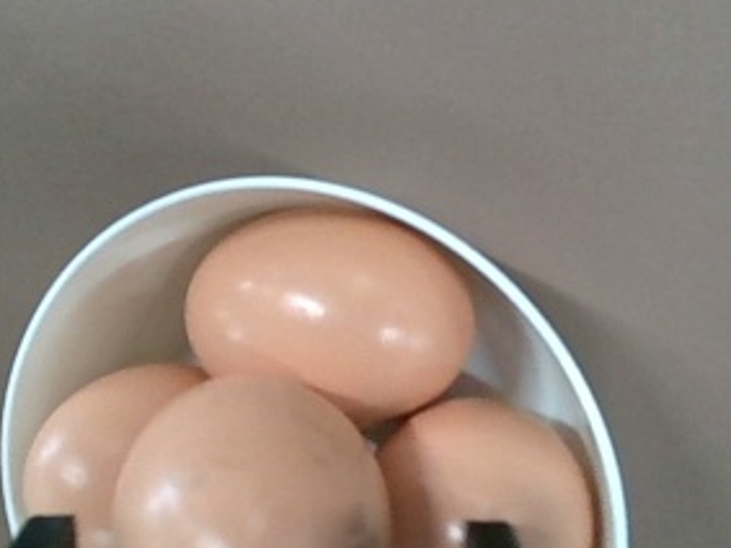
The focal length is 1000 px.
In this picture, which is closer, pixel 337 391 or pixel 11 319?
pixel 337 391

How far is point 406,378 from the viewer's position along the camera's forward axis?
0.596 feet

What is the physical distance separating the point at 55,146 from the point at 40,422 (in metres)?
0.070

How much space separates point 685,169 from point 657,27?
0.092ft

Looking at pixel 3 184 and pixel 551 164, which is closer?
pixel 551 164

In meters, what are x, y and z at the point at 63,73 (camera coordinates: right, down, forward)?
(-0.071, -0.047, 0.231)

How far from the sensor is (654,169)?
196 mm

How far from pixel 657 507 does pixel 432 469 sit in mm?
60

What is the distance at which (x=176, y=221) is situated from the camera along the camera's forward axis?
0.614 feet

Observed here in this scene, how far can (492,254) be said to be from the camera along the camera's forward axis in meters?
0.209

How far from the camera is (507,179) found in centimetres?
20.5

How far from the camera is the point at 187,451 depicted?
15.6 centimetres

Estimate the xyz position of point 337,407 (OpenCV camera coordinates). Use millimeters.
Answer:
(-5, 24, 184)

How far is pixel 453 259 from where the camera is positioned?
188 mm

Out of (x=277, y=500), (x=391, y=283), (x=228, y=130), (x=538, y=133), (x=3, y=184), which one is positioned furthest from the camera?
(x=3, y=184)

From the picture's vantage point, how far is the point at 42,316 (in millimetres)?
191

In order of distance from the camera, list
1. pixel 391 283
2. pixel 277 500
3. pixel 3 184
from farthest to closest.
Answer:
pixel 3 184, pixel 391 283, pixel 277 500

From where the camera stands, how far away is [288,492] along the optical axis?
154 millimetres

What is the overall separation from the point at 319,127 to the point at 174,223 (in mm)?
43

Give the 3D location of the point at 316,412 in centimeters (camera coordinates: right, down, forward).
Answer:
(-0.8, 2.3, 16.8)

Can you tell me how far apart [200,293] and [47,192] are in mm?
70

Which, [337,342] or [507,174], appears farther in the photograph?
[507,174]
